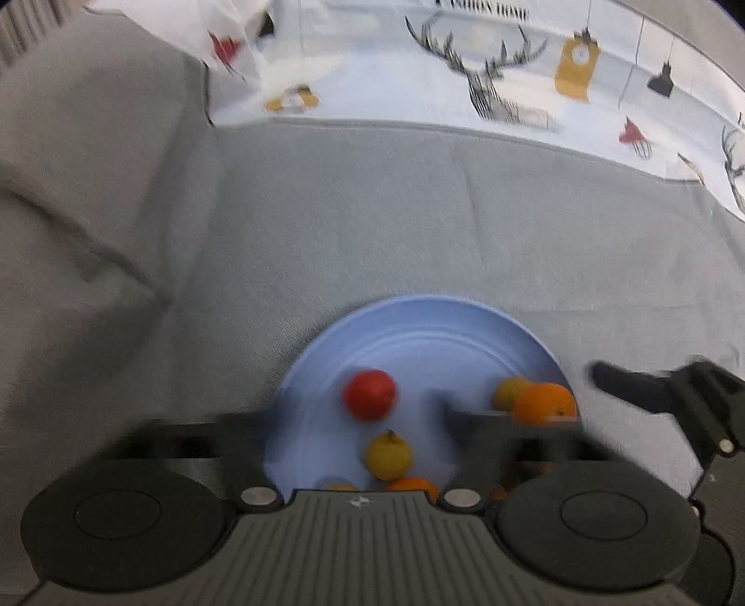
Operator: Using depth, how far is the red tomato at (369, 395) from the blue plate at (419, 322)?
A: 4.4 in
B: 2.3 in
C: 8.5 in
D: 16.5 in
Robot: B
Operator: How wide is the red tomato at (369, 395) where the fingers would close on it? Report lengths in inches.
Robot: 1.2 in.
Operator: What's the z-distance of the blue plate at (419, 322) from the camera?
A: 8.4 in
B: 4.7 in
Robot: A
